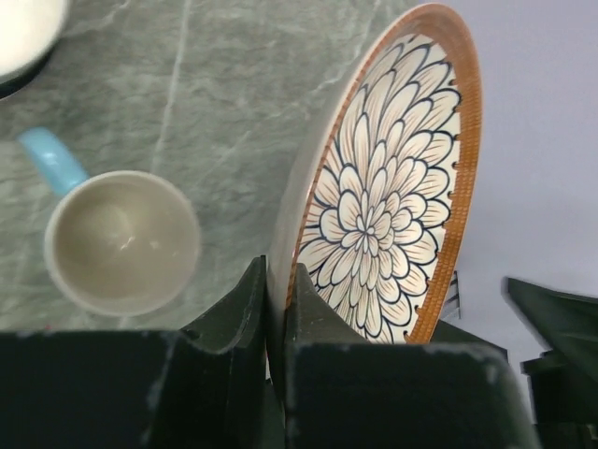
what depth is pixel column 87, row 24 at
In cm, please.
27.6 cm

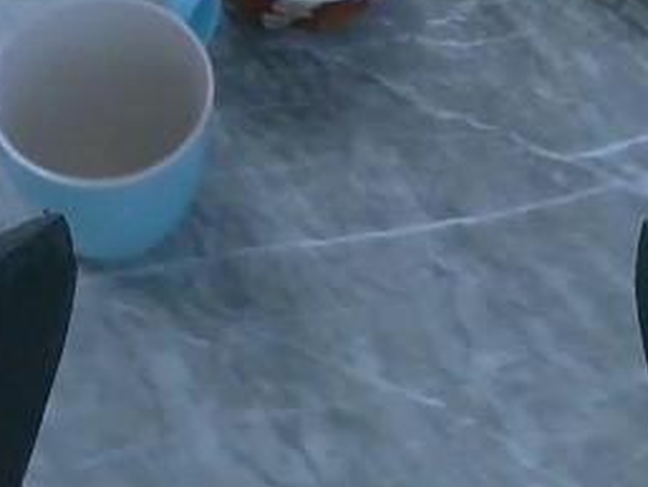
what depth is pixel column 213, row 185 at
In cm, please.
47.1 cm

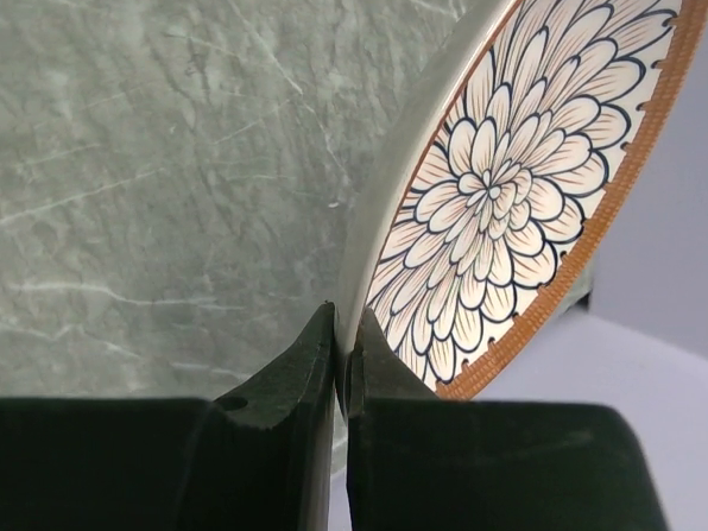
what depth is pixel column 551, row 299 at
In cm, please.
24.7 cm

